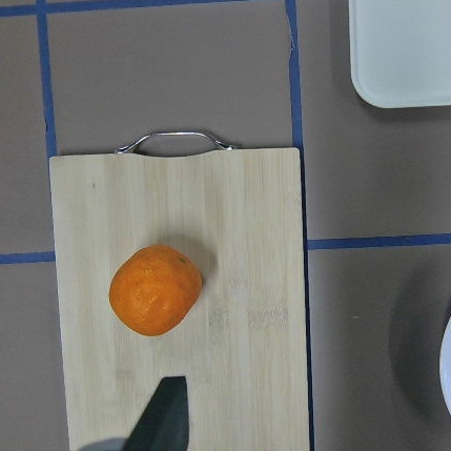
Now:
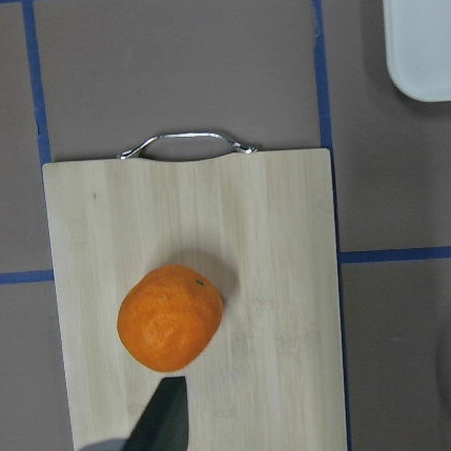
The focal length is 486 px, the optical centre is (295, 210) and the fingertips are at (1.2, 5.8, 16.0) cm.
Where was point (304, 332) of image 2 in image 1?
[273, 309]
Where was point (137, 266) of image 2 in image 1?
[128, 248]
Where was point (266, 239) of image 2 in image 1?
[241, 225]
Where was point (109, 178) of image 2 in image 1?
[107, 170]
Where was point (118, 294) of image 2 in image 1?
[111, 272]
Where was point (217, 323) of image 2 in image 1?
[196, 295]
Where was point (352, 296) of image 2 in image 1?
[316, 278]
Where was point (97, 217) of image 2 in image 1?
[95, 204]
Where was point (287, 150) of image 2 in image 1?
[262, 149]
